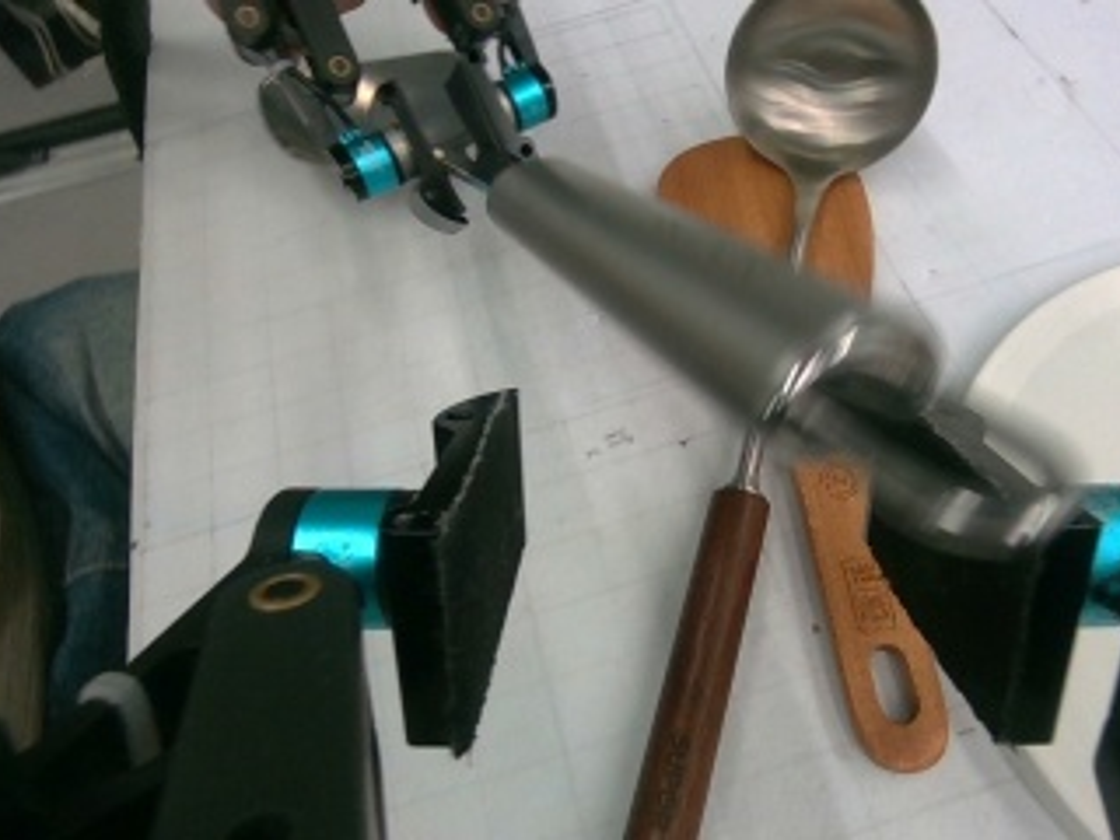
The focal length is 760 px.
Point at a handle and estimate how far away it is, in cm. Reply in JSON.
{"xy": [666, 803], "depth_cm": 18.2}
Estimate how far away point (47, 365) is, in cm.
35.2
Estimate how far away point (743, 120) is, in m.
0.277
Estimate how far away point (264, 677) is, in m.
0.057
